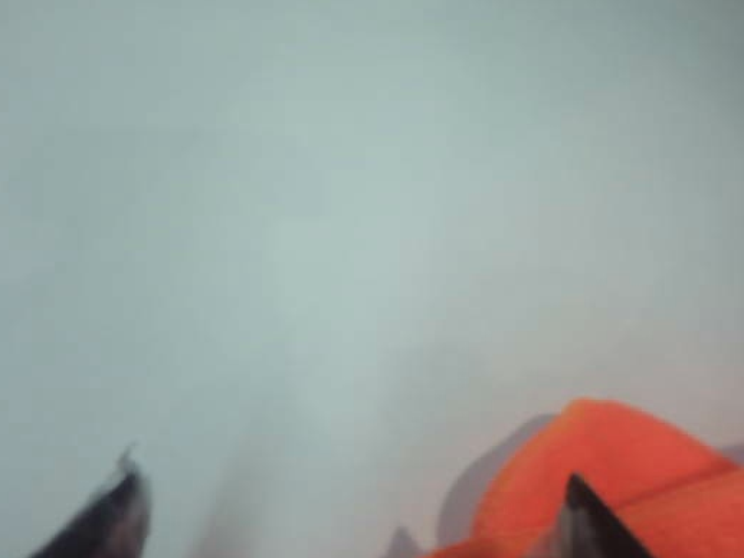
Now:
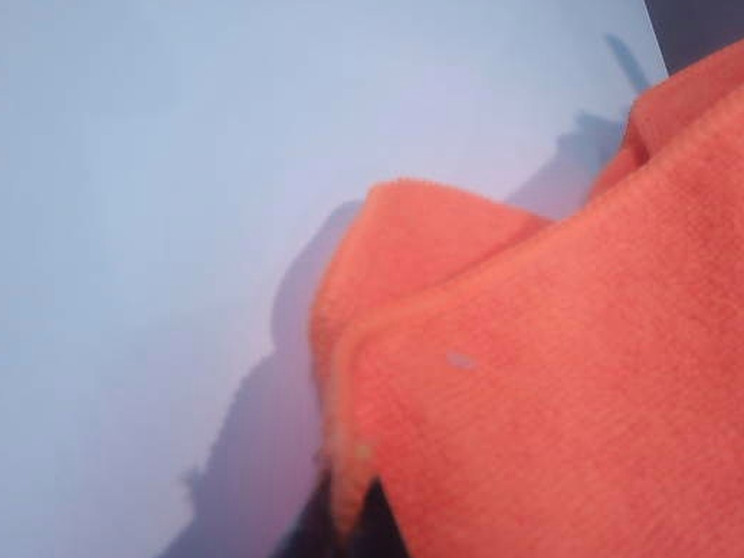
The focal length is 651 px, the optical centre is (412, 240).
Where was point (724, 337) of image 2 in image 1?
out of view
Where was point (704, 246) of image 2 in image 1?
out of view
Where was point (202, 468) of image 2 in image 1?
out of view
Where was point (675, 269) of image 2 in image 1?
out of view
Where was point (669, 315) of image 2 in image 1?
out of view
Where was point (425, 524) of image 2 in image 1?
out of view
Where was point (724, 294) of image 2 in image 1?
out of view
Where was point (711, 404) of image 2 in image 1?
out of view
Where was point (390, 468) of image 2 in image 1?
out of view
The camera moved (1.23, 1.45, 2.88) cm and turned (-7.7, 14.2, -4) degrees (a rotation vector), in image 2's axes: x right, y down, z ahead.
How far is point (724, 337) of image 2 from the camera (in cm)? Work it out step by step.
In image 1: out of view, so can't triangulate
Estimated depth ≈ 15.0 cm
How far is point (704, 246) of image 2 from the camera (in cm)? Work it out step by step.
In image 1: out of view, so can't triangulate
Estimated depth ≈ 15.2 cm
